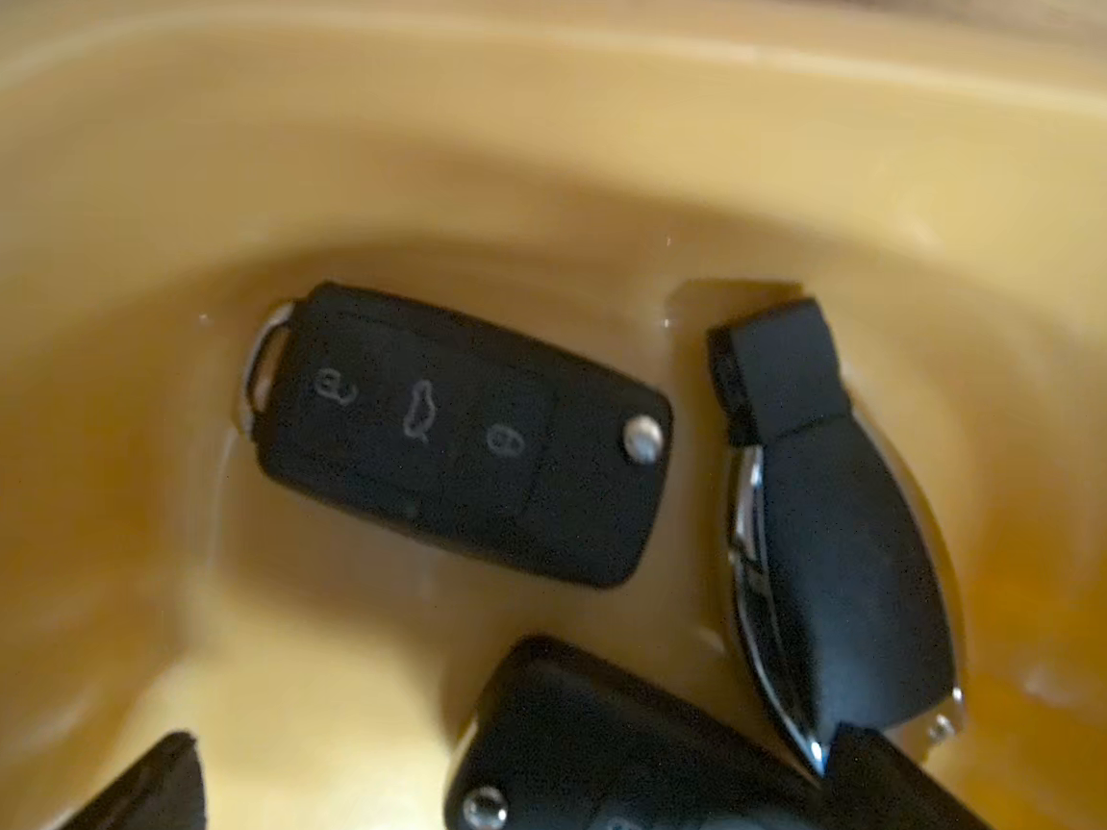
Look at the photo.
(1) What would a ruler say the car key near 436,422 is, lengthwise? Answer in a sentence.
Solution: The estimated length of the car key near 436,422 is 0.070 meters.
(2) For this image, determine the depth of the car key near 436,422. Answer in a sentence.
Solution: The z-distance from the camera to the car key near 436,422 is 0.100 meters.
